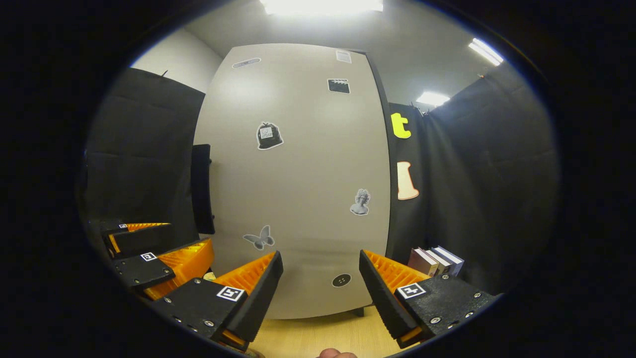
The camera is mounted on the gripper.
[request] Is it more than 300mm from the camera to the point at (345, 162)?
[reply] no
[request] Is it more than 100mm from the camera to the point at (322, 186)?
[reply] yes
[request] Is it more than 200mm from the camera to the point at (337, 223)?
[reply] yes
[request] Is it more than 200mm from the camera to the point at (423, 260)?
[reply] yes
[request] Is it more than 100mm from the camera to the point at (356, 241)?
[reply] yes
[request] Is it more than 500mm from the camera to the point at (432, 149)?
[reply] yes
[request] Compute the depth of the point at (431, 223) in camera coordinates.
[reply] 821mm.
